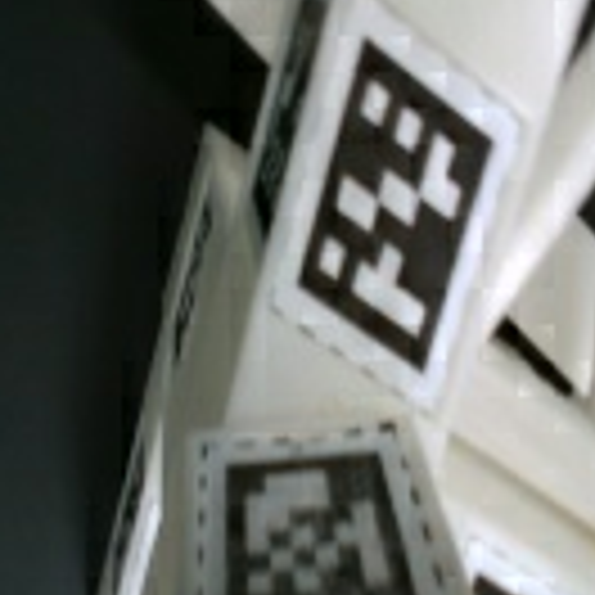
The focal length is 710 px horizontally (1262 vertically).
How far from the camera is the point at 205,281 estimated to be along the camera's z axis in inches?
6.18

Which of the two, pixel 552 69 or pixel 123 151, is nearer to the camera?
pixel 552 69

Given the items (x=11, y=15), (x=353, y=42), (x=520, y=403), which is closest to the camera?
(x=353, y=42)

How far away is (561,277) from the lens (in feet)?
0.607

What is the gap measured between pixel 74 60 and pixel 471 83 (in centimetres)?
11.1

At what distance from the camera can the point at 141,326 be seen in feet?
0.642

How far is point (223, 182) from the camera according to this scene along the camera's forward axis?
0.170 metres

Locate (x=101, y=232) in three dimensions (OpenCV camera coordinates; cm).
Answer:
(-5.3, -1.0, 19.0)

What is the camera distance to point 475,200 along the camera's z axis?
11.2 cm

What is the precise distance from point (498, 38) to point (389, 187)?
20mm

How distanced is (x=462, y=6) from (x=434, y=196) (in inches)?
0.64

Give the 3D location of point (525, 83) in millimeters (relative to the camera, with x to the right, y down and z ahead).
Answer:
(35, -18, 111)

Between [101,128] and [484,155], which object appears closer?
[484,155]

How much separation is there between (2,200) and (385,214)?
11.7cm

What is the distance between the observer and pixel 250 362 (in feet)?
0.366

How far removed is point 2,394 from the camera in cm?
19.2

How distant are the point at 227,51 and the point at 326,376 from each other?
89mm

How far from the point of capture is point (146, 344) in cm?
19.7

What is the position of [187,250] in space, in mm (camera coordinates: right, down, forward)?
(-28, -7, 182)

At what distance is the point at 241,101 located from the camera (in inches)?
7.47

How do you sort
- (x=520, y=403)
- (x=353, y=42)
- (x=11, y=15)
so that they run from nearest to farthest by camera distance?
(x=353, y=42)
(x=520, y=403)
(x=11, y=15)

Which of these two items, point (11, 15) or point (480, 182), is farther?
point (11, 15)

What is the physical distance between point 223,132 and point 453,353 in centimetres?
9.2
